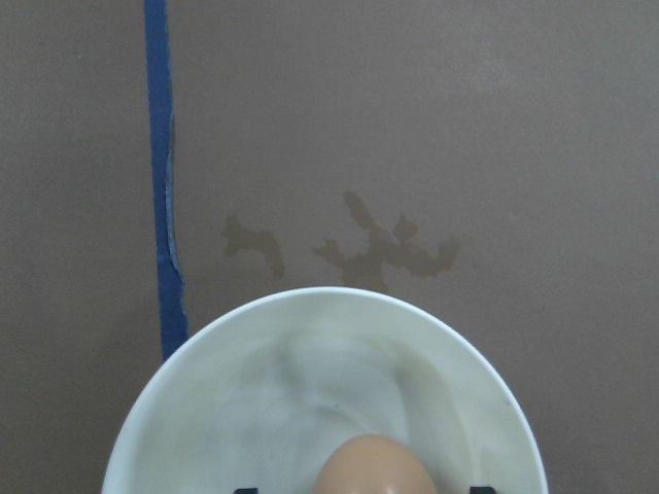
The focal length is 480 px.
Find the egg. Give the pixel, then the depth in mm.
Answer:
(373, 466), 156 mm

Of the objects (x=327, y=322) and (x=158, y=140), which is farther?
(x=158, y=140)

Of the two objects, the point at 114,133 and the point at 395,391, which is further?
the point at 114,133

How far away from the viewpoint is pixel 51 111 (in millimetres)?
197

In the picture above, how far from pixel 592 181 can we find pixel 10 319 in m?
0.240

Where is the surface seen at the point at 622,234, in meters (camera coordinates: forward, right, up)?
(0.202, 0.123, 0.007)

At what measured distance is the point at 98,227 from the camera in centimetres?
18.7

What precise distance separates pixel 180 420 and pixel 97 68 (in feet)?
0.489

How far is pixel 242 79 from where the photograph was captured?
0.676 ft

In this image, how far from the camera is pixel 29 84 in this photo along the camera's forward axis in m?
0.199

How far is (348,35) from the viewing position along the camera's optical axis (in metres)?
0.215

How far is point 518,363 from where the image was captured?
186 mm

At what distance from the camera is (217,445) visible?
16.5cm

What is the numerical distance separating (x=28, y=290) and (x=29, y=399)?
0.130ft

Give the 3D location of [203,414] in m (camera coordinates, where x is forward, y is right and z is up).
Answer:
(0.162, -0.043, -0.056)

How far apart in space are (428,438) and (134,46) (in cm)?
19.9

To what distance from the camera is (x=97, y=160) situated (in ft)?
0.634

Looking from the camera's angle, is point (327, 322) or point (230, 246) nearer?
point (327, 322)
